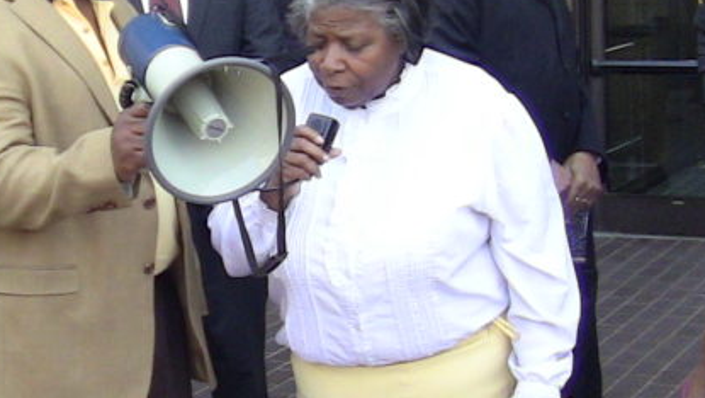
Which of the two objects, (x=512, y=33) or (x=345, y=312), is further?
(x=512, y=33)

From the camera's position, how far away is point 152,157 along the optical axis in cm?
360

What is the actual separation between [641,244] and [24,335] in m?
7.02

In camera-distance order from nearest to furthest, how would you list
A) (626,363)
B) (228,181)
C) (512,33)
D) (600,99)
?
(228,181), (512,33), (626,363), (600,99)

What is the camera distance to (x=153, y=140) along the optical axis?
3626 millimetres

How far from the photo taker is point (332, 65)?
4054 millimetres

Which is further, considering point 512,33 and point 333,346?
point 512,33

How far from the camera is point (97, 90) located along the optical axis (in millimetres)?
4103

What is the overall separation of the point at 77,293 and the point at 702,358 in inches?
148

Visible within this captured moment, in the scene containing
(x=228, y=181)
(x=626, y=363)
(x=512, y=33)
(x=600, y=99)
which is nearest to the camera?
(x=228, y=181)

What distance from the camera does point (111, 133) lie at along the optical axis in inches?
147

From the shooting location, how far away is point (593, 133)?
549cm

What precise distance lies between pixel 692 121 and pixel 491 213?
6.88 metres

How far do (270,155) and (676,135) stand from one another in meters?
7.30

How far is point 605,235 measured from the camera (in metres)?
10.9

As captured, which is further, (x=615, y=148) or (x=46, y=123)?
(x=615, y=148)

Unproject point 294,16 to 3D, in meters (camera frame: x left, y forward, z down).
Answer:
(0.12, 4.17, -0.39)

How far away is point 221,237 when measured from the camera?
4256mm

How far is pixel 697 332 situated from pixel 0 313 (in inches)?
204

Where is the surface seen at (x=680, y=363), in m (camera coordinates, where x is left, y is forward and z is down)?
(-1.36, 8.16, 0.68)

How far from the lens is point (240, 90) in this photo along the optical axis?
12.5ft

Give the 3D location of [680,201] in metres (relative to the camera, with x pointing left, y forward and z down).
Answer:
(-1.80, 10.81, 0.01)

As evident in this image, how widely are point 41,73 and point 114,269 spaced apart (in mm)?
443
